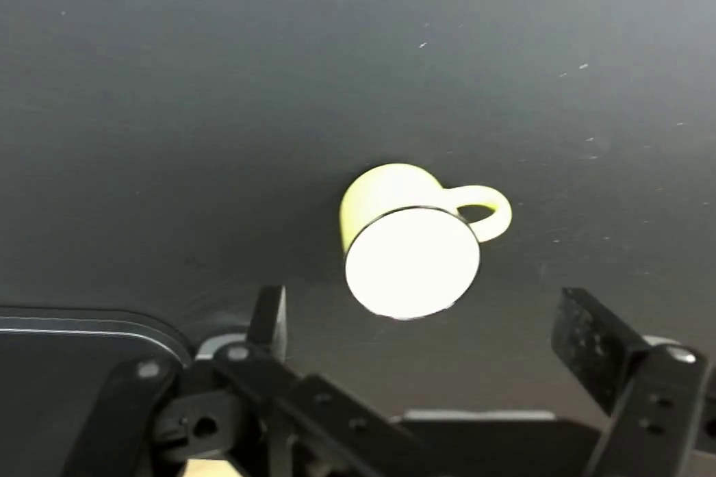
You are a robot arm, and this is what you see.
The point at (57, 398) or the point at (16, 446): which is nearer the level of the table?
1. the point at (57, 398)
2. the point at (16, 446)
1. the point at (57, 398)
